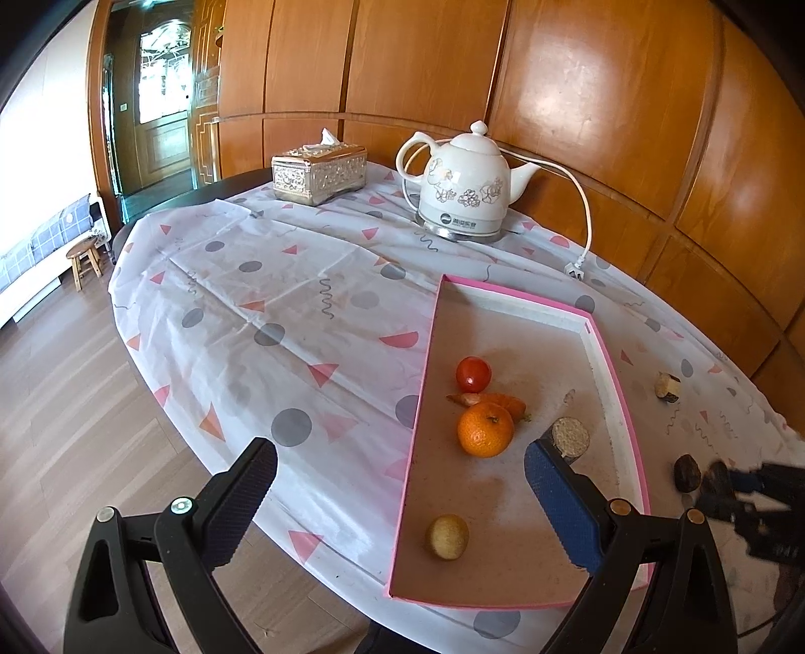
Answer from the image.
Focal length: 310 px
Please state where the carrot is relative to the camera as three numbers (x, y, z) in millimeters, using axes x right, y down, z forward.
(86, 42, 224)
